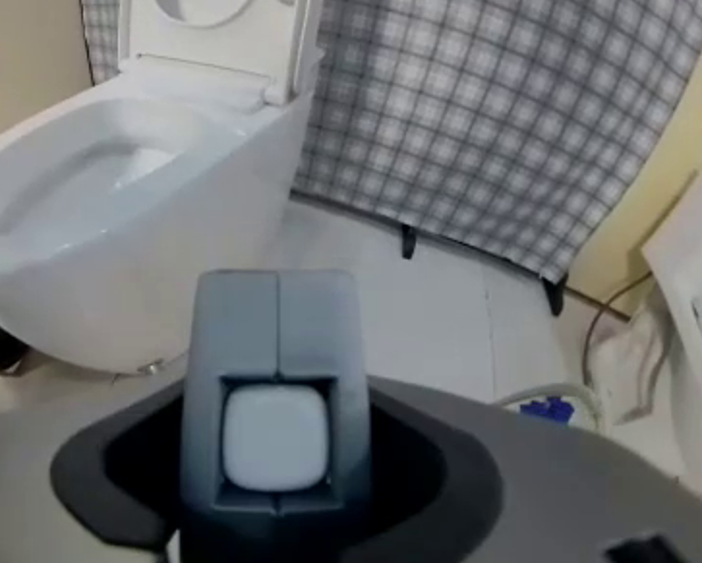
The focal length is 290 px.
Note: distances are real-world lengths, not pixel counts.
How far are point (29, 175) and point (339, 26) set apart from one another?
690 mm

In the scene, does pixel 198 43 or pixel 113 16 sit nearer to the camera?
pixel 198 43

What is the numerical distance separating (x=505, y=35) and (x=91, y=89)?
0.85 metres

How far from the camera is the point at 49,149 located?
0.847 ft

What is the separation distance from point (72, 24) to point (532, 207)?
1.73m

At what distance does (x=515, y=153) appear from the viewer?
0.69 meters

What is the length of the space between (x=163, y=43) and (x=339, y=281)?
0.59 meters

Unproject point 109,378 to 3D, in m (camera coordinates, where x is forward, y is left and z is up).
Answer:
(0.454, 0.461, -0.219)

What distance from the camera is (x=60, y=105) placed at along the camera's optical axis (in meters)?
0.26

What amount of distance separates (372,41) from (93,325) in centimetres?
75.5

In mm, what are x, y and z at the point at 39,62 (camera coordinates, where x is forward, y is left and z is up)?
(466, 1078, 756)

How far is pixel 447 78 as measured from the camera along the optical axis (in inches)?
22.83

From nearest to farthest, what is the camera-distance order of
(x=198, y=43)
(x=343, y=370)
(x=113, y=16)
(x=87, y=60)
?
(x=343, y=370) → (x=198, y=43) → (x=113, y=16) → (x=87, y=60)

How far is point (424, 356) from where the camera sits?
72.8cm

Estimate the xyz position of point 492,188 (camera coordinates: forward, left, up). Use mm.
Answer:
(771, -394, 237)

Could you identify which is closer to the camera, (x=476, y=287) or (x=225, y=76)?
(x=225, y=76)

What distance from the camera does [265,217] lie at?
1.740ft

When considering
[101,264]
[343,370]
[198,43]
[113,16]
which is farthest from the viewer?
[113,16]

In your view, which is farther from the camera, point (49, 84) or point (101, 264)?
point (49, 84)

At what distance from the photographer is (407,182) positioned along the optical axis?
806 millimetres

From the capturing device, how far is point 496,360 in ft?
2.57

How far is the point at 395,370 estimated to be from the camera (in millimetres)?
686

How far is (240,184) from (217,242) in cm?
9.1
